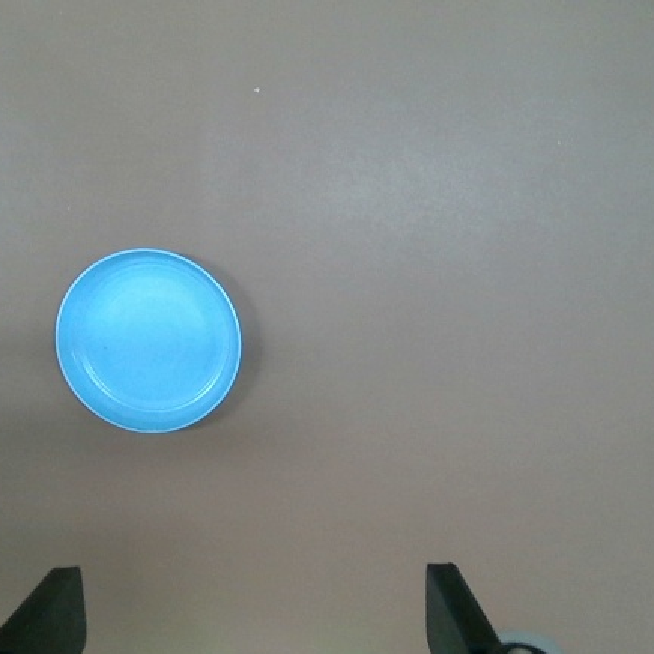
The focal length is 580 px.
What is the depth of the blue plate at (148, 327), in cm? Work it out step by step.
Physical size ~ 19.7 cm
Edge pixels: (148, 248), (148, 432)
Apparent size = 432 - 248 = 184 px
Distance = focal length * physical size / apparent size = 580 * 19.7 / 184 = 62.1 cm
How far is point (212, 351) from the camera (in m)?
0.631
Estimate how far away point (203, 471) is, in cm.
66.4
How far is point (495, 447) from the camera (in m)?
0.654
